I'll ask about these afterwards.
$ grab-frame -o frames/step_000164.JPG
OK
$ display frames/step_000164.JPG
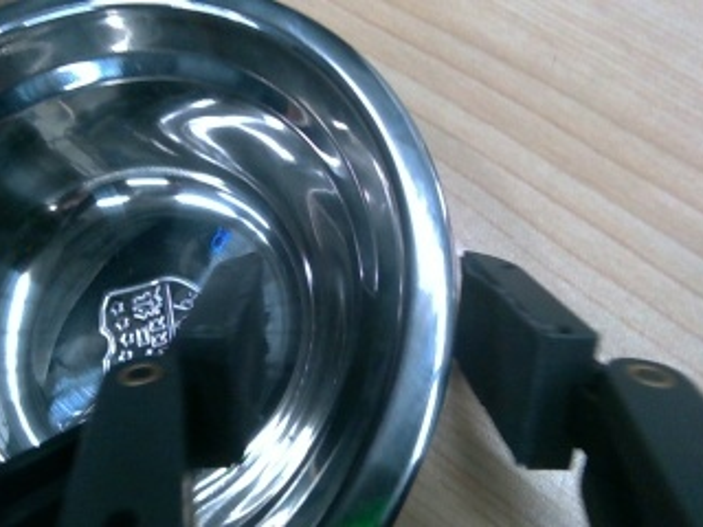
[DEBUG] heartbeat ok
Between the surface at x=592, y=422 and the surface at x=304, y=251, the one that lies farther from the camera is the surface at x=304, y=251.
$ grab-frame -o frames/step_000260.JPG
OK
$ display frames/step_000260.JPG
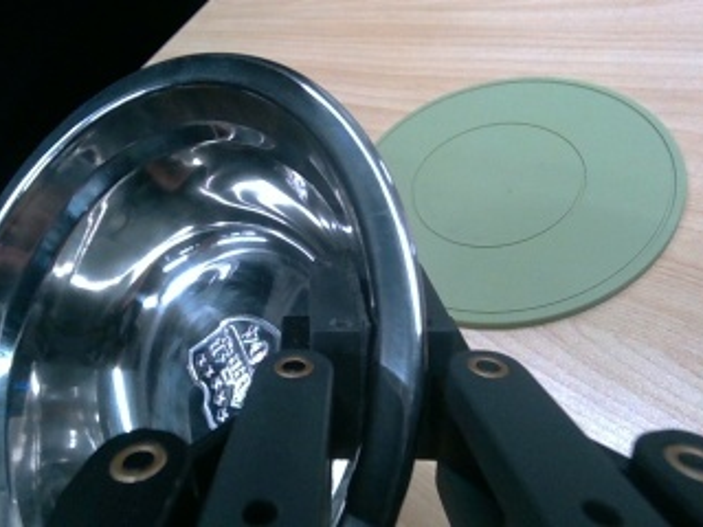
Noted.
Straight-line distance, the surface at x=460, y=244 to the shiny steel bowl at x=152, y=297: 15 cm.
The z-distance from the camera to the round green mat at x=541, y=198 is 23 cm.
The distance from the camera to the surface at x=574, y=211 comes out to 22 cm.
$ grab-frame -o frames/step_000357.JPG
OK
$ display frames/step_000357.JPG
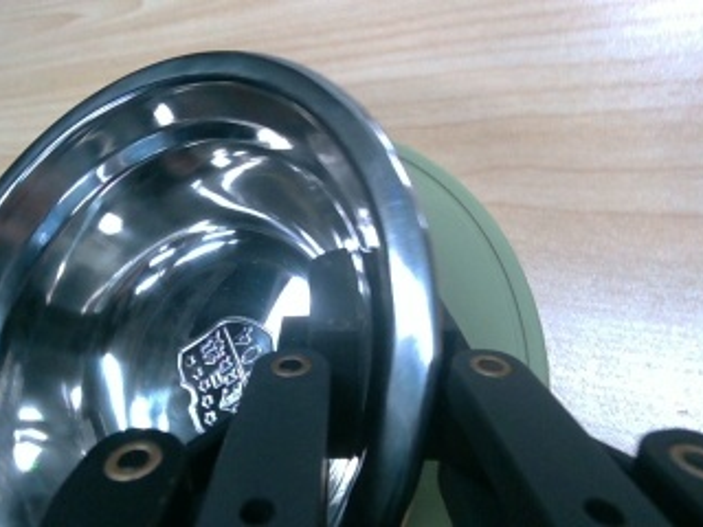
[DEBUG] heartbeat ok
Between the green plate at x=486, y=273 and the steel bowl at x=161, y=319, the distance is 9 cm.
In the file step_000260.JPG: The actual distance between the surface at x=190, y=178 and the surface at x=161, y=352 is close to 5 cm.
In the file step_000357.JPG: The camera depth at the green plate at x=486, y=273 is 12 cm.
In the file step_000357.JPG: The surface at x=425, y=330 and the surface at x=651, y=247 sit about 7 cm from each other.
